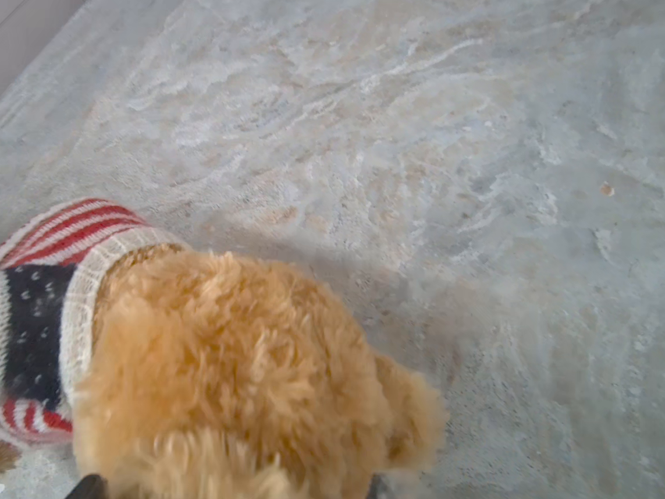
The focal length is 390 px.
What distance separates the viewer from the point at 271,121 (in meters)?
0.41

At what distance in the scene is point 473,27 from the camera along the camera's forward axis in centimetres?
44.0

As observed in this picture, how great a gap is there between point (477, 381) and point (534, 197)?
0.14 metres

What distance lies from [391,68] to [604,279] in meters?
0.25

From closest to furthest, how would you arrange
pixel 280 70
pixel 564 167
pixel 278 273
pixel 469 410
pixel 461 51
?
pixel 278 273
pixel 469 410
pixel 564 167
pixel 461 51
pixel 280 70

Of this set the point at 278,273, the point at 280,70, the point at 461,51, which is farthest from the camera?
the point at 280,70

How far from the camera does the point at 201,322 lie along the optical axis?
0.11m

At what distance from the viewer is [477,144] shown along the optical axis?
0.36 meters

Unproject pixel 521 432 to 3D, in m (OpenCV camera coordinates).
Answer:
(0.102, 0.098, 0.253)

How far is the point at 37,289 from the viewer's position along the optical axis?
122 millimetres

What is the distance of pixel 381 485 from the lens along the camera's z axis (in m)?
0.09

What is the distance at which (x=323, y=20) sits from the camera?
1.604 ft

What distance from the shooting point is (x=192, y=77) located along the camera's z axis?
47.6 cm

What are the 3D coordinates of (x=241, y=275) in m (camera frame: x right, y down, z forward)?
(-0.030, 0.008, 0.123)

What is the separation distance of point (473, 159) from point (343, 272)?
136 mm

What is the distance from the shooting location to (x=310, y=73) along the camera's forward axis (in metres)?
0.44

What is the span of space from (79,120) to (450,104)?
0.44 m

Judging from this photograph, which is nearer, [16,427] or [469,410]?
[16,427]

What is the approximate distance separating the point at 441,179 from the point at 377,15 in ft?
0.76

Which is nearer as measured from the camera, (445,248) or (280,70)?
(445,248)

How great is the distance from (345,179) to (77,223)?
0.807 feet

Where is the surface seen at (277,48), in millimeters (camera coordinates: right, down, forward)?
(-69, -222, 476)

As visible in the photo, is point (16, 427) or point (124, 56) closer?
point (16, 427)
